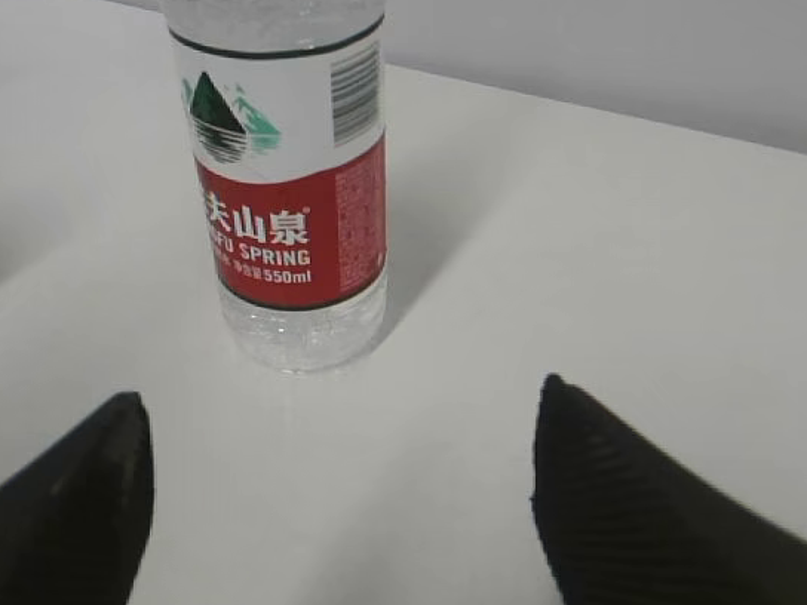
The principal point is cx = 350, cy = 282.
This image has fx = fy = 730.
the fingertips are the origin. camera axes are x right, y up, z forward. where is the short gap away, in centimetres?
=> -0.3, -3.4, 12.6
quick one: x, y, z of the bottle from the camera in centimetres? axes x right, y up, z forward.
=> -2.1, 3.3, 22.3
